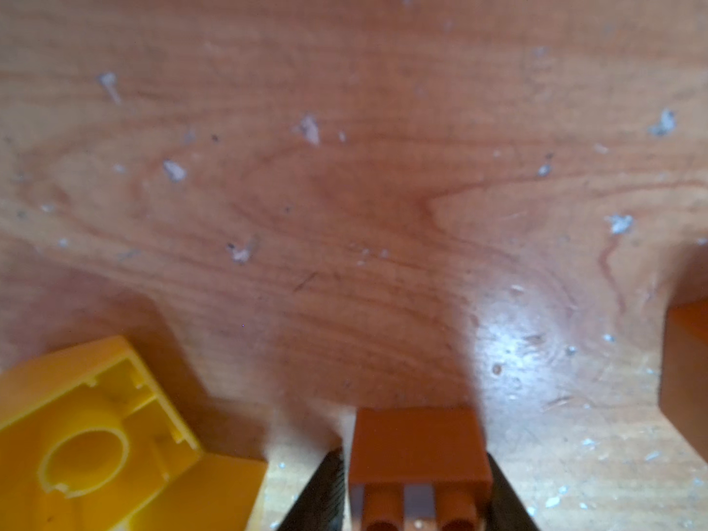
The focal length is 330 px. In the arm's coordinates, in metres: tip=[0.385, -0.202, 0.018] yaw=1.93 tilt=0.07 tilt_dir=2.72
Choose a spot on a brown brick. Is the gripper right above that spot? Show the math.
Brown brick: pixel (416, 438)
Spot straight below the gripper: (402, 466)
Error right in the image ≈ 0.003 m
Error up in the image ≈ 0.020 m
Image right, in the arm's axes = (cos(yaw), sin(yaw)) = (cos(1.93), sin(1.93)) = (-0.352, 0.936)
Image up, in the arm's axes = (-sin(yaw), cos(yaw)) = (-0.936, -0.352)
Move = error right · image right + error up · image up = 0.003 · (-0.352, 0.936) + 0.020 · (-0.936, -0.352) = (-0.020, -0.004) m
Target = tip + move = (0.385, -0.202) + (-0.020, -0.004) = (0.365, -0.206) m
Length of the move = √((-0.020)² + (-0.004)²) = 0.02040 m
Lined up (within 0.02 m)? 0.02040 ≥ 0.02, so no
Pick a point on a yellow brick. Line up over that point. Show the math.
Yellow brick: pixel (63, 453)
Spot straight below the gripper: (402, 466)
Error right in the image ≈ -0.068 m
Error up in the image ≈ 0.030 m
Image right, in the arm's axes = (cos(yaw), sin(yaw)) = (cos(1.93), sin(1.93)) = (-0.352, 0.936)
Image up, in the arm's axes = (-sin(yaw), cos(yaw)) = (-0.936, -0.352)
Move = error right · image right + error up · image up = -0.068 · (-0.352, 0.936) + 0.030 · (-0.936, -0.352) = (-0.004, -0.074) m
Target = tip + move = (0.385, -0.202) + (-0.004, -0.074) = (0.381, -0.276) m
Length of the move = √((-0.004)² + (-0.074)²) = 0.074 m
Already lined up (within 0.02 m)? 0.074 ≥ 0.02, so no
